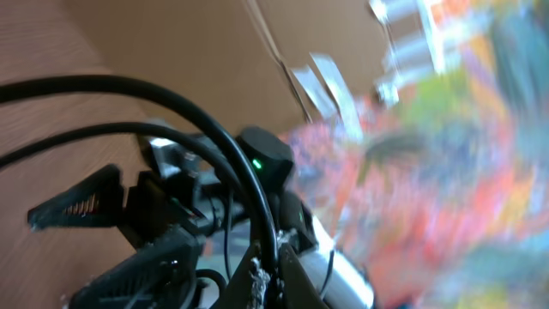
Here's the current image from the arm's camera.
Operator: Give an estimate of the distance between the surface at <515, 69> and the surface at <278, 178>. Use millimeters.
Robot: Somewhere around 970 millimeters.
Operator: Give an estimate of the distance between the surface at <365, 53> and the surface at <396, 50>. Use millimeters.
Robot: Somewhere around 92 millimeters.
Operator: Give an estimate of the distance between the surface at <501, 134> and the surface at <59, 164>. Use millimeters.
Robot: Somewhere around 1288 millimeters.
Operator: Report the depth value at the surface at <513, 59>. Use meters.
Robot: 0.844 meters, roughly.
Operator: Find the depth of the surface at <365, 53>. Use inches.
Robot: The surface at <365, 53> sits about 31.7 inches away.
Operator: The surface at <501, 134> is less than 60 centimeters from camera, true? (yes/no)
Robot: No.
